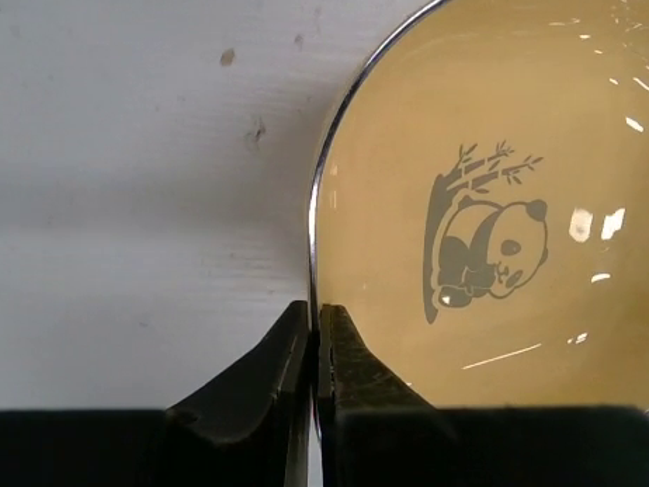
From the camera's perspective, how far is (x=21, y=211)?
0.18m

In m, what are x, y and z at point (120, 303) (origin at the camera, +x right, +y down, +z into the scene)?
(-0.074, 0.022, 0.201)

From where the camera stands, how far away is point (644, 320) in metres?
0.19

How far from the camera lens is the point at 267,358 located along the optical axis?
10.1 centimetres

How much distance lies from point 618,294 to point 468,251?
2.44 inches

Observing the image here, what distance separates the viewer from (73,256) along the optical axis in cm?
19.3

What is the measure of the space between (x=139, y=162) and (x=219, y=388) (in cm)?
12.1

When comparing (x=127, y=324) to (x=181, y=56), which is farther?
(x=127, y=324)

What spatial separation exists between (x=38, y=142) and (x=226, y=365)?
0.342 ft

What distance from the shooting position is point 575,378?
0.629 ft

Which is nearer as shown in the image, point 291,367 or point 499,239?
point 291,367

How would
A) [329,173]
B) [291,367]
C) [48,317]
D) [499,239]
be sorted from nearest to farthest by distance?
[291,367]
[329,173]
[499,239]
[48,317]

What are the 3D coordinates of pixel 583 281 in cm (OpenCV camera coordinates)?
(9.1, 1.3, 18.9)

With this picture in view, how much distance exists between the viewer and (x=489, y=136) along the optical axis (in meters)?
0.17

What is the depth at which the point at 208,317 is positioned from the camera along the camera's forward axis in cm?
20.9

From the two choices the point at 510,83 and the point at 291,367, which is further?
the point at 510,83

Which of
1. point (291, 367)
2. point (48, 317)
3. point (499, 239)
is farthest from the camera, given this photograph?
point (48, 317)

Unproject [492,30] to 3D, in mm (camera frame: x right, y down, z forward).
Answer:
(47, -59, 152)

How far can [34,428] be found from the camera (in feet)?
0.11

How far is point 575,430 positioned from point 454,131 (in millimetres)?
139

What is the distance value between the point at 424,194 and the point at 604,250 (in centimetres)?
7.2

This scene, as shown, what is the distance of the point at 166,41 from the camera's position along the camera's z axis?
0.581 ft
